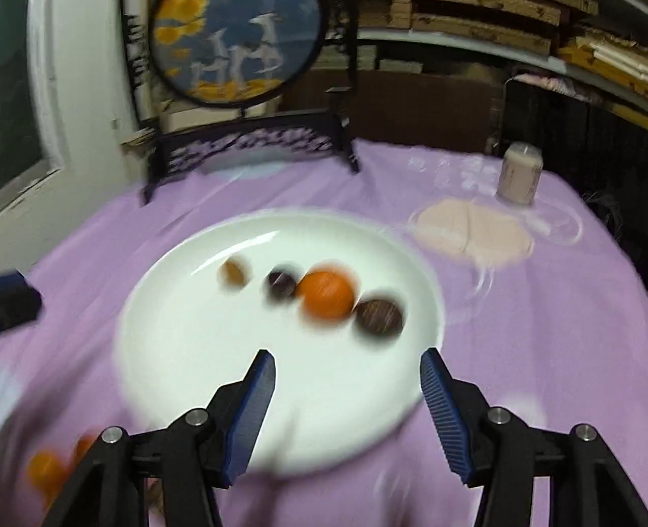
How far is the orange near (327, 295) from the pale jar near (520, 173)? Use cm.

~36.3 cm

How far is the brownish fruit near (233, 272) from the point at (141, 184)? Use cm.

~44.0 cm

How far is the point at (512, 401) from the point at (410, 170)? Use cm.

~42.7 cm

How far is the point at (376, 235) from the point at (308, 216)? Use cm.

~7.7 cm

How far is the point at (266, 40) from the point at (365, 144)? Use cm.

~30.6 cm

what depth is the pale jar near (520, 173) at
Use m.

~0.386 m

